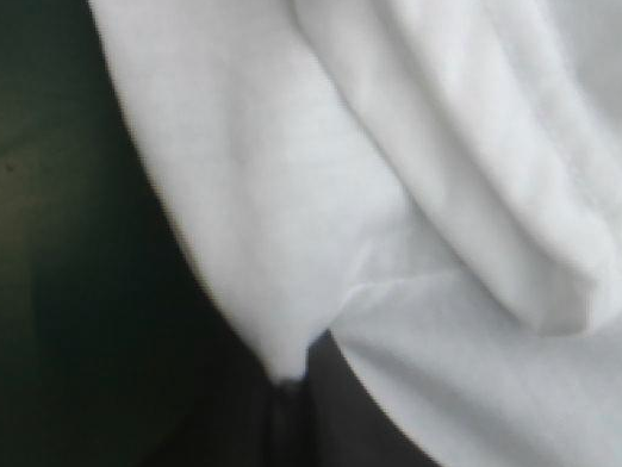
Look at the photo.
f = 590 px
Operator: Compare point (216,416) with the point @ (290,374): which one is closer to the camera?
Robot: Going with point (216,416).
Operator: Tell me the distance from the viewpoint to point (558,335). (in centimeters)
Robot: Approximately 11.8 cm.
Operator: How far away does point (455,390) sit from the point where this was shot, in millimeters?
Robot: It's roughly 119 mm from the lens.
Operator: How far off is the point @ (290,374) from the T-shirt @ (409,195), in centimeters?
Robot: Somewhere around 3.9 cm.
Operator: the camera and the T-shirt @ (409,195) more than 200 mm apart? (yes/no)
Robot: no
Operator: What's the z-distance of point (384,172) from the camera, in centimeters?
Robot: Somewhere near 10.8 cm.
